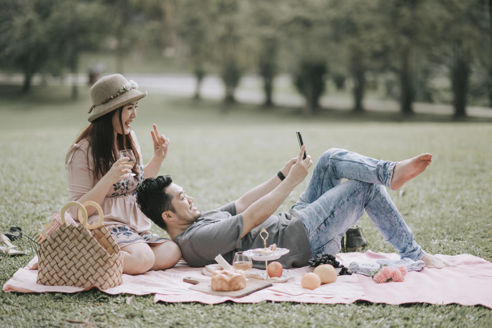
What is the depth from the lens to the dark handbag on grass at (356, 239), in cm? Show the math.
Edge pixels: (340, 242), (368, 242)
Actual span across the view ≈ 26.8 cm
Span in pixels = 368 - 340 = 28 px
Focal length ≈ 480 px
Depth = focal length * actual span / span in pixels = 480 * 26.8 / 28 = 459.4 cm
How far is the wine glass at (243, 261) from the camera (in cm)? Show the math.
Edge pixels: (232, 262), (252, 262)
Actual span across the view ≈ 14.4 cm
Span in pixels = 252 - 232 = 20 px
Depth = focal length * actual span / span in pixels = 480 * 14.4 / 20 = 345.6 cm
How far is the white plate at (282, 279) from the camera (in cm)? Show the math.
Edge pixels: (259, 276), (295, 273)
Actual span across the view ≈ 27.0 cm
Span in pixels = sqrt((295 - 259)^2 + (276 - 273)^2) = 36 px
Depth = focal length * actual span / span in pixels = 480 * 27.0 / 36 = 360.0 cm
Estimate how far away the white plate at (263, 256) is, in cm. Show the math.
Edge pixels: (243, 252), (289, 250)
Actual span across the view ≈ 33.1 cm
Span in pixels = sqrt((289 - 243)^2 + (252 - 250)^2) = 46 px
Depth = focal length * actual span / span in pixels = 480 * 33.1 / 46 = 345.4 cm
